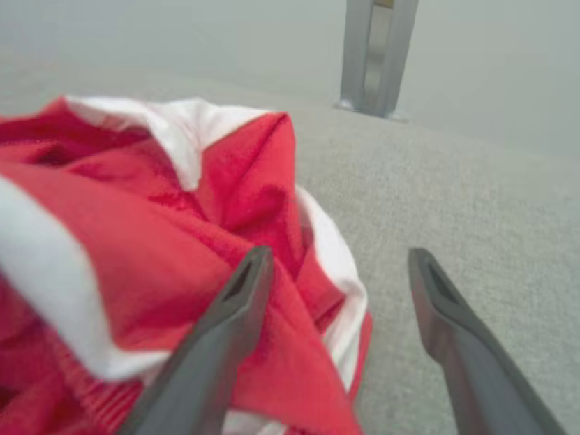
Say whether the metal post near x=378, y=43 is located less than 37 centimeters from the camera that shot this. Nope.
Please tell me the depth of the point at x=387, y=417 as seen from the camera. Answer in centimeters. Roughly 10.5 centimeters.
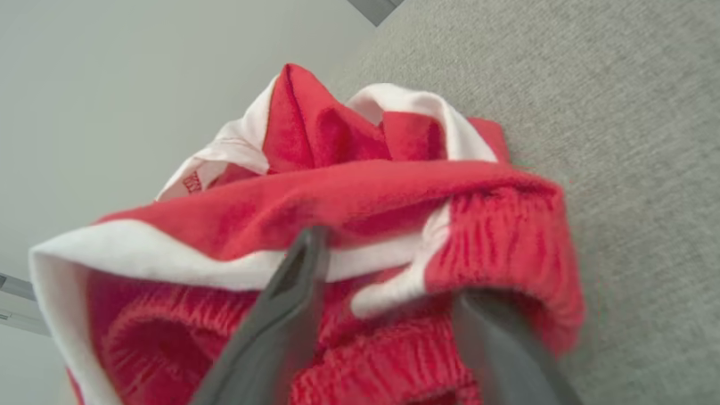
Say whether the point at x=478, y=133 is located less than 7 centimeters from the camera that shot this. Nope.
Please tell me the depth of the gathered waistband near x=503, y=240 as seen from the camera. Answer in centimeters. Roughly 8.8 centimeters.
